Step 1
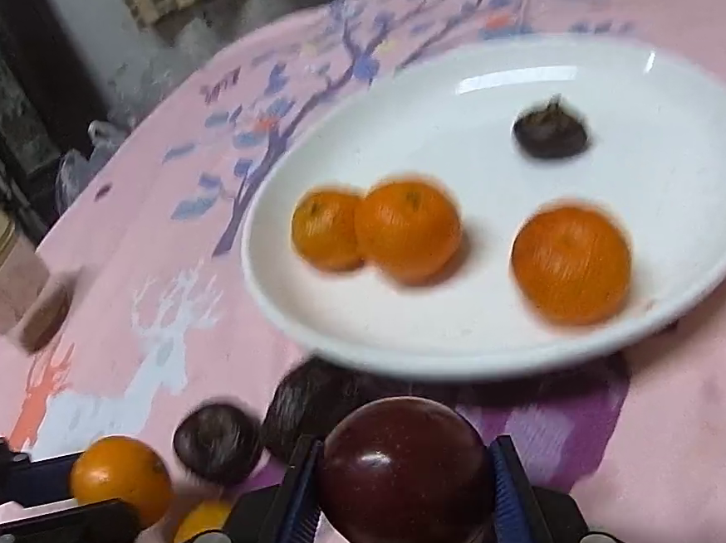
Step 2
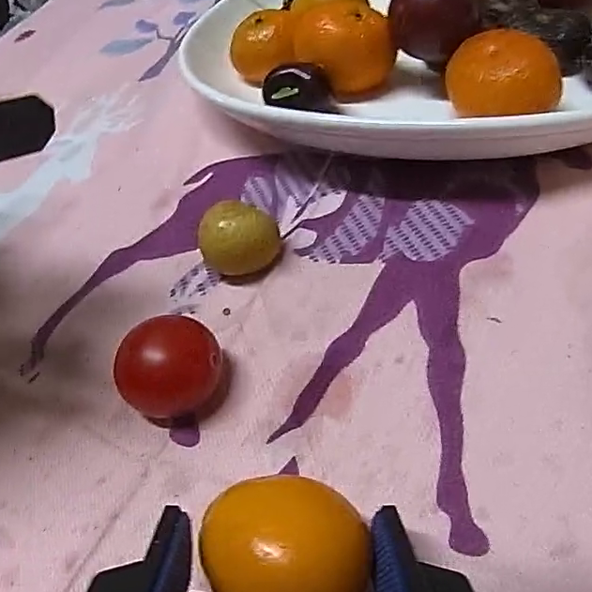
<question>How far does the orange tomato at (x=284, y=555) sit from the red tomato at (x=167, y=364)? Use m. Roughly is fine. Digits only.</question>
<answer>0.07</answer>
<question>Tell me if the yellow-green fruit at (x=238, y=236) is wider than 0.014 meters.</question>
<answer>yes</answer>
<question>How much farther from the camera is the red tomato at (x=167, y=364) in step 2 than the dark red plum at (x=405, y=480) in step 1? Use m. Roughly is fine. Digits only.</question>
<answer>0.06</answer>
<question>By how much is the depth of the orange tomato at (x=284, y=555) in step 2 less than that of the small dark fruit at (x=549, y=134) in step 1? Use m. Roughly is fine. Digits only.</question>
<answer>0.13</answer>
